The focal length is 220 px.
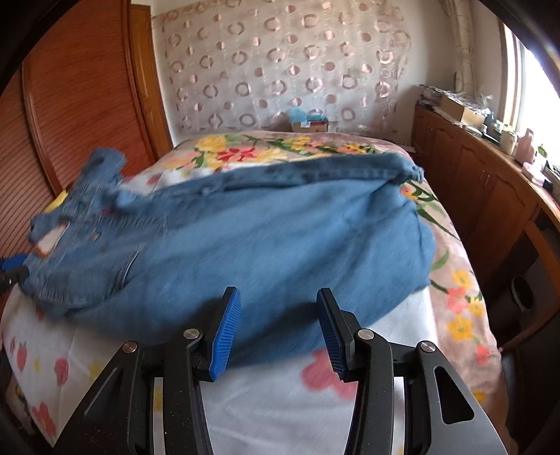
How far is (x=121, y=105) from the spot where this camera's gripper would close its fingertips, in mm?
1381

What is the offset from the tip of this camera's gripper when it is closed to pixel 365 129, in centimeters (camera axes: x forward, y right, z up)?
(159.0, 76.0, 101.5)

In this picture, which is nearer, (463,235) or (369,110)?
(463,235)

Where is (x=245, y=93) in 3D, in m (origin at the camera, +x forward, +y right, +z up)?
(1.707, -0.310, 1.323)

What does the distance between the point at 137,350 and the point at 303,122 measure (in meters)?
1.92

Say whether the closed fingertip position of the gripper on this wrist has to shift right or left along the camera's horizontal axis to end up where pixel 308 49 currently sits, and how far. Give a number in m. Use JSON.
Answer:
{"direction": "right", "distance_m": 0.232}

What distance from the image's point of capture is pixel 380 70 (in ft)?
4.33

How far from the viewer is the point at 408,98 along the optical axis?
1.42m

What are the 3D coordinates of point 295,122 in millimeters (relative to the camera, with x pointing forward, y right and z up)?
(1688, 135, 974)

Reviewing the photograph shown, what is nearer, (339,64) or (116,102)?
(116,102)

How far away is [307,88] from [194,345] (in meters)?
2.06

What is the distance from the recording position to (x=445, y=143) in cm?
115.5

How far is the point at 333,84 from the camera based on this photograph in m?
1.53

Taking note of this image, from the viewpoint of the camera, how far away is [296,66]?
1.48 meters

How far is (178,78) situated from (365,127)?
6.070 feet

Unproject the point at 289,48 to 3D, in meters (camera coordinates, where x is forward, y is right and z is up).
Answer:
(1.352, 0.080, 1.586)

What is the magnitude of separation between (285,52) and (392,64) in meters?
0.90

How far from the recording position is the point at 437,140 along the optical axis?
1.25m

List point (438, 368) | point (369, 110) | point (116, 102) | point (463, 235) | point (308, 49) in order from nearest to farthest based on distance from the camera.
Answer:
point (438, 368), point (116, 102), point (463, 235), point (308, 49), point (369, 110)

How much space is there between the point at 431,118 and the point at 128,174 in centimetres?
213.9

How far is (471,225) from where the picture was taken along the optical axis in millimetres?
953

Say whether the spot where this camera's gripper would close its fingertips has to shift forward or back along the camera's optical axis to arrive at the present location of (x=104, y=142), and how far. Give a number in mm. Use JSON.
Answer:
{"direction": "forward", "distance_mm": 688}

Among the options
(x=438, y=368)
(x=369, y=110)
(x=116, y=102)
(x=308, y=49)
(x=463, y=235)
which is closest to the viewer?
(x=438, y=368)

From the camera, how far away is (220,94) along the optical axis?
173.8 centimetres

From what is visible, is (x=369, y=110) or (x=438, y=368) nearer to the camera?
(x=438, y=368)

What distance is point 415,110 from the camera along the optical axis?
4.849ft

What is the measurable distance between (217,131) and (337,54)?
1359mm
